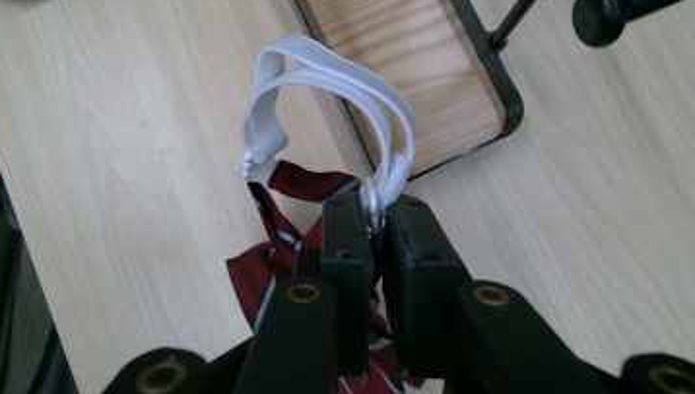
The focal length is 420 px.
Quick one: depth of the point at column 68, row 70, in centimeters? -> Around 27.9 centimeters.
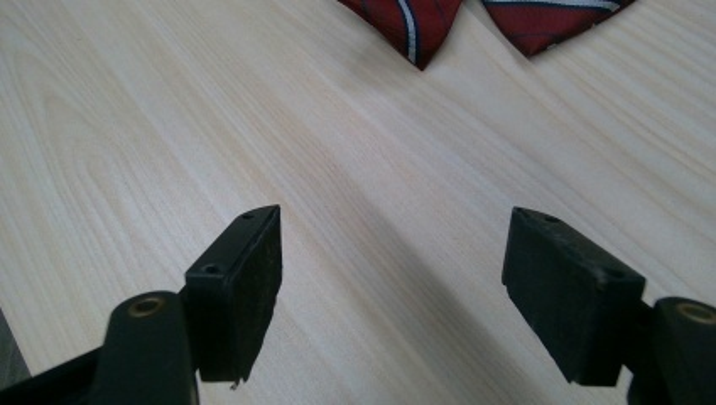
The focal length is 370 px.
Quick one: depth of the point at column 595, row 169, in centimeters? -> Around 15.4 centimeters.
